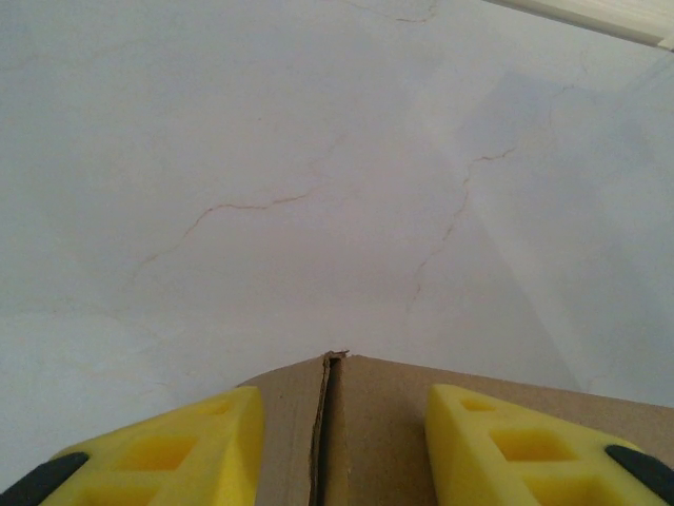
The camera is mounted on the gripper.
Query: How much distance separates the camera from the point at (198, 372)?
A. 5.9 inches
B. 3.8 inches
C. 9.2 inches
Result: C. 9.2 inches
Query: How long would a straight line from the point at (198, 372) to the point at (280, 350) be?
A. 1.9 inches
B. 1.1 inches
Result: A. 1.9 inches
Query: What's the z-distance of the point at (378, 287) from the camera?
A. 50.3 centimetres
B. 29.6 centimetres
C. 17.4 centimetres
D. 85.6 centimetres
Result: B. 29.6 centimetres
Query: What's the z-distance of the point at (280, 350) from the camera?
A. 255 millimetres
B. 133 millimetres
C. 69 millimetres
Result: A. 255 millimetres
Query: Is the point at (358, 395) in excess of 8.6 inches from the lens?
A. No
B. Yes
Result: A. No
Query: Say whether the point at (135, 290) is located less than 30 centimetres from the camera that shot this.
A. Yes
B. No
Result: A. Yes
